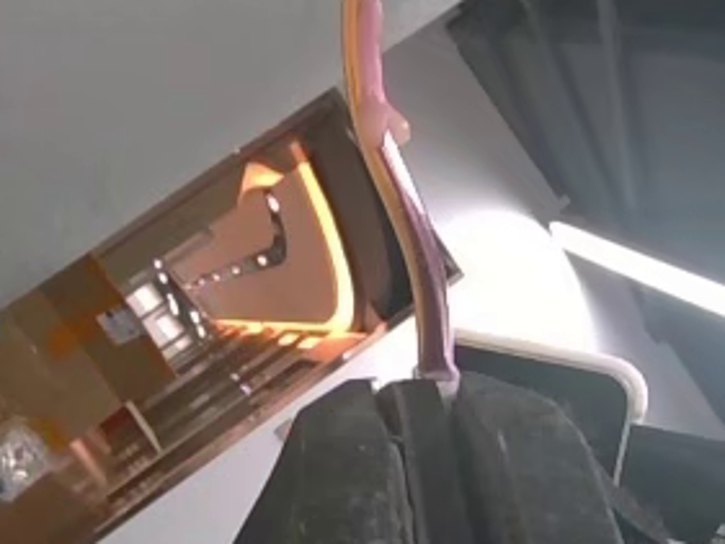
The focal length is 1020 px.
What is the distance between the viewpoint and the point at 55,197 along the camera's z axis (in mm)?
975

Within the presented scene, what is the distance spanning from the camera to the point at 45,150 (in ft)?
3.01

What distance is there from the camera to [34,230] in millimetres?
990

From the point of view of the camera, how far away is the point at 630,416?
199 mm

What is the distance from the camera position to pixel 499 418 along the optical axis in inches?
3.12

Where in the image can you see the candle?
(370, 70)

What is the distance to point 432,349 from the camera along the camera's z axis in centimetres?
9.8

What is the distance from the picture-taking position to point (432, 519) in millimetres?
71

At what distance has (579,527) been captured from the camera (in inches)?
2.67
